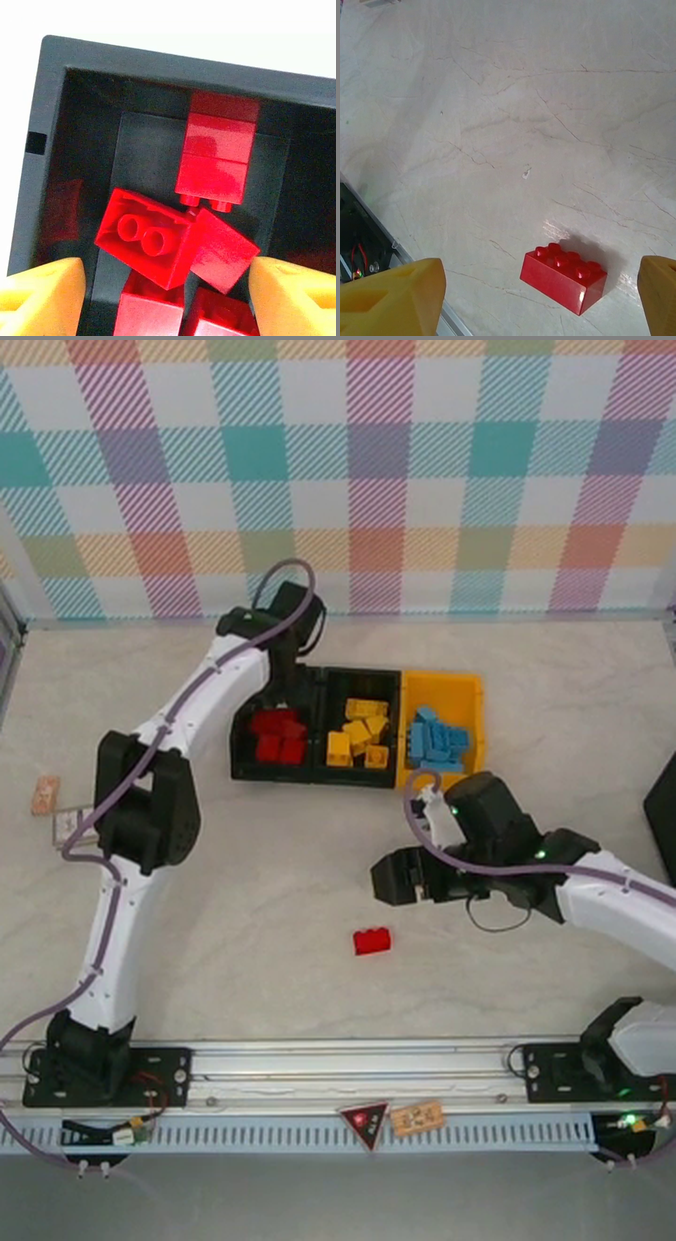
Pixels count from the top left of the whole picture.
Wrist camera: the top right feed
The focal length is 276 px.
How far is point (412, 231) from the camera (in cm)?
32.7
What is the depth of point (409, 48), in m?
0.347
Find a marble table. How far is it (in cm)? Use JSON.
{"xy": [526, 105], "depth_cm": 23.1}
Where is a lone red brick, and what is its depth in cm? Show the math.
Position in the image: (564, 279)
Edges: (529, 252), (600, 297)
Size in the image = sqrt((600 - 529)^2 + (297 - 252)^2) = 84 px
Actual size: about 5.5 cm
Depth = focal length * actual size / size in the image = 276 * 5.5 / 84 = 18.1 cm
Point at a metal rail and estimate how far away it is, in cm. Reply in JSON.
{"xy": [369, 211], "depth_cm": 39.8}
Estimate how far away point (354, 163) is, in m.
0.434
